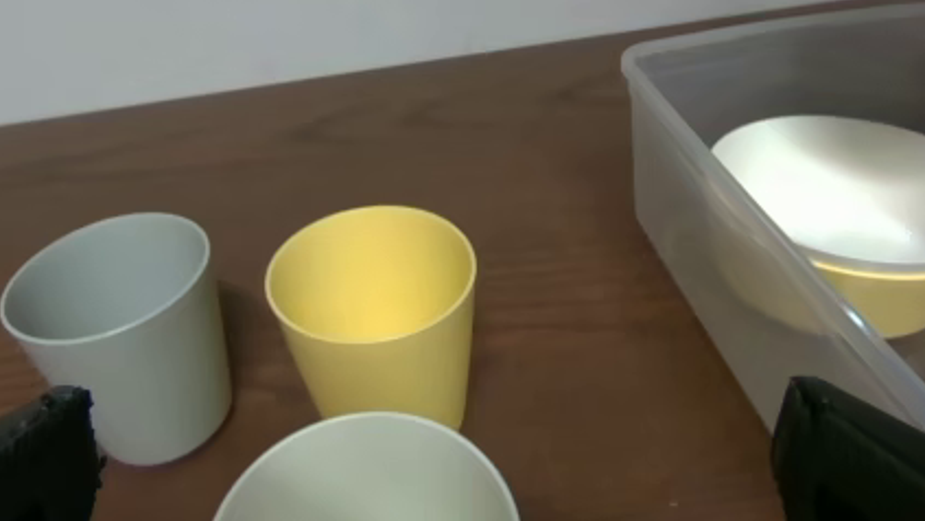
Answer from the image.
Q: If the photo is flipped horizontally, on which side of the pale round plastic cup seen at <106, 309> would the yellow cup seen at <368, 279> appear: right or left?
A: left
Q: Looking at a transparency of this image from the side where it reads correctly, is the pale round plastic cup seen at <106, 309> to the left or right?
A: left
